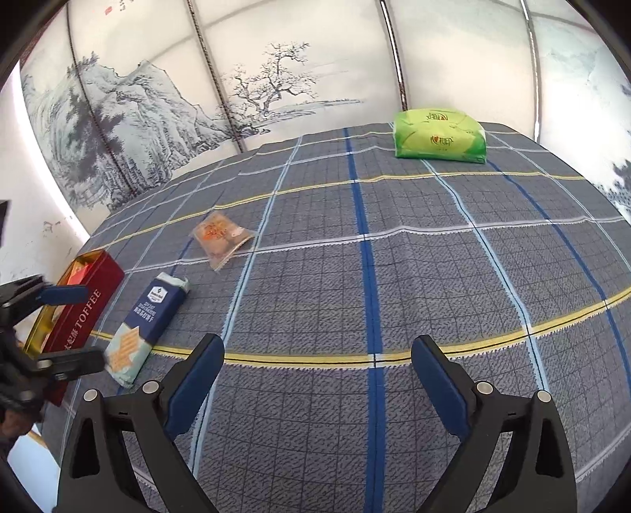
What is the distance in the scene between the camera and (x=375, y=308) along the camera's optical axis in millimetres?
154

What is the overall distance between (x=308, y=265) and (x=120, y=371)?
0.19 metres

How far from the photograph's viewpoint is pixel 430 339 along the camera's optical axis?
0.325ft

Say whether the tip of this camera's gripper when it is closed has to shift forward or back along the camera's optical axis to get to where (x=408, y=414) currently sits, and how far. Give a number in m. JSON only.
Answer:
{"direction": "back", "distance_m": 0.027}

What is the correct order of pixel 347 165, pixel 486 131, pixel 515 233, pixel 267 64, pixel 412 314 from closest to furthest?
pixel 412 314 < pixel 515 233 < pixel 347 165 < pixel 486 131 < pixel 267 64

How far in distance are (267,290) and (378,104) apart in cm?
60.4

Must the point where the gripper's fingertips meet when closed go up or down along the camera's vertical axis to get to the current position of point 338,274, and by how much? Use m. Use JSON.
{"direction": "up", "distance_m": 0.032}

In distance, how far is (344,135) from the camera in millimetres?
446

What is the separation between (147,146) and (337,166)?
2.392 ft

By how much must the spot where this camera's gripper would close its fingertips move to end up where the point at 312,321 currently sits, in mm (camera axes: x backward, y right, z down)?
(-30, -4, -1)

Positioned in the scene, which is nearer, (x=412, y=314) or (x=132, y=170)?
(x=412, y=314)

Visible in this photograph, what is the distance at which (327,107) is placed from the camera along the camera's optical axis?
555mm

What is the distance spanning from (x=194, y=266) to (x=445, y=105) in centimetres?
70.9

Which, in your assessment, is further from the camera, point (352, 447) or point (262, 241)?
point (262, 241)

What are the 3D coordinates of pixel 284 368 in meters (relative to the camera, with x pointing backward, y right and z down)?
(-0.138, -0.019, 0.062)

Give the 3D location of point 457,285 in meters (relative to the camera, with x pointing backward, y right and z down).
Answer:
(-0.149, 0.098, 0.013)

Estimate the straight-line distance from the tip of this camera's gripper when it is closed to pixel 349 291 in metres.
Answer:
0.05

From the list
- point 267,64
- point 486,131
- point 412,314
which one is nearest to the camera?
point 412,314

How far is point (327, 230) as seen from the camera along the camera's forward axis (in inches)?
8.87

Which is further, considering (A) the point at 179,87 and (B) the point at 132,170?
(B) the point at 132,170

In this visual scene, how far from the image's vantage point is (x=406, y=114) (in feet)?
0.94

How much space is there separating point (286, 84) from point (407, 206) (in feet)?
1.80

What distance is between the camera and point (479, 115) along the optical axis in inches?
19.05

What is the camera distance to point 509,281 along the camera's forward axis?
0.14 m

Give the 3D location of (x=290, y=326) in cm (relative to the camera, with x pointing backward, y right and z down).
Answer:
(-15.9, -1.7, 4.0)

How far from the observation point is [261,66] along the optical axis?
475 mm

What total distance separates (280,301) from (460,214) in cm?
18.1
